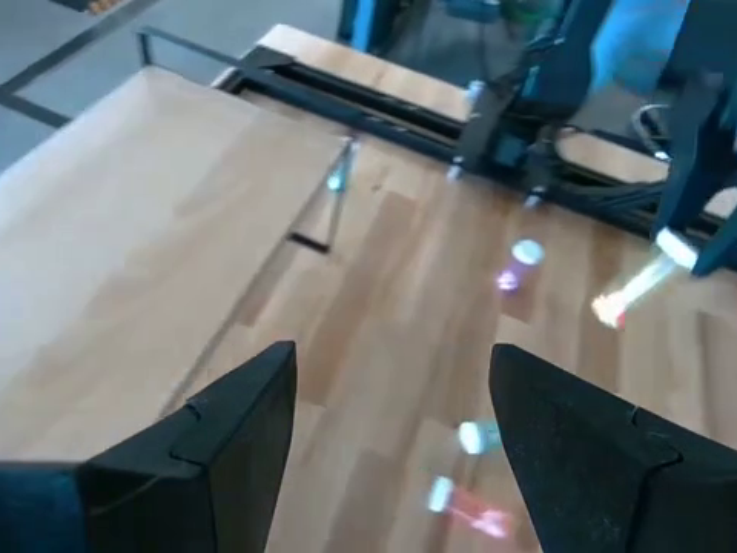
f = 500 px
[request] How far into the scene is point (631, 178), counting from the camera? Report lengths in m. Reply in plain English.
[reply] Along the camera's viewing axis, point (631, 178) is 0.686 meters out.
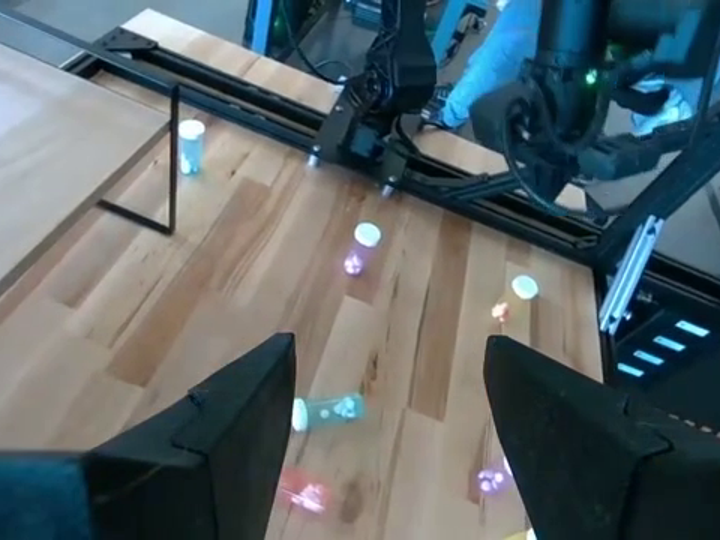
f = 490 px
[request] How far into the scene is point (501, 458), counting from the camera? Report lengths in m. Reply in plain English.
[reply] Along the camera's viewing axis, point (501, 458) is 0.460 meters out.
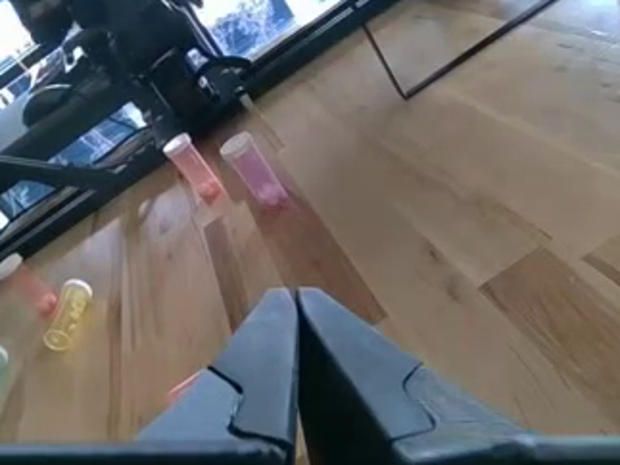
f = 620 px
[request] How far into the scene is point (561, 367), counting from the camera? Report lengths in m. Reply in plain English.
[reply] Along the camera's viewing axis, point (561, 367) is 0.267 meters out.
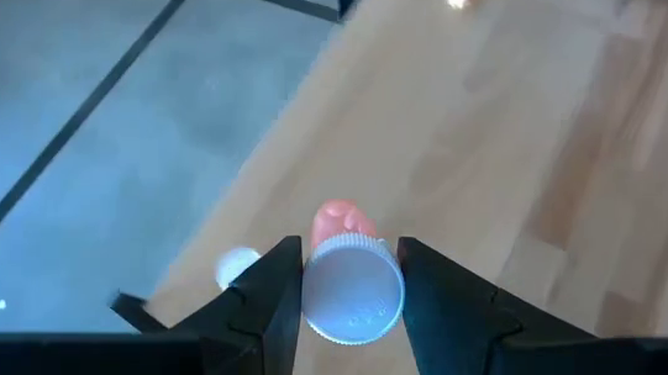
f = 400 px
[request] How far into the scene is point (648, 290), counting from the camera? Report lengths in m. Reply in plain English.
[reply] Along the camera's viewing axis, point (648, 290) is 0.376 meters out.
